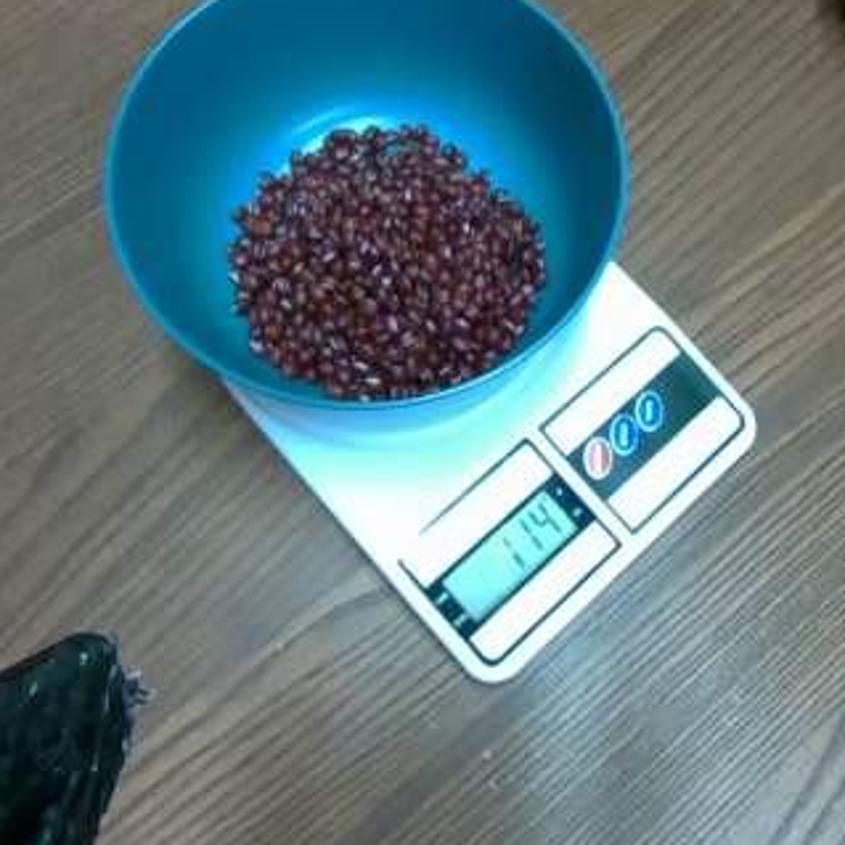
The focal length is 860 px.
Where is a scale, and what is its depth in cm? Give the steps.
Pixel: (501, 488)
Endpoints: (359, 540), (640, 291)
Span in the image = √((640 − 359)² + (540 − 291)²) = 375 px
Real span ≈ 15.0 cm
Distance = focal length × real span ÷ span in the image = 860 × 15.0 ÷ 375 = 34.4 cm
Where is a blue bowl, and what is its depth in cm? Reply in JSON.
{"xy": [361, 38], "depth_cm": 32.7}
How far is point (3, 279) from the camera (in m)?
0.362
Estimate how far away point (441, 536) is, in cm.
32.2
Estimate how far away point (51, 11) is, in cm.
40.6
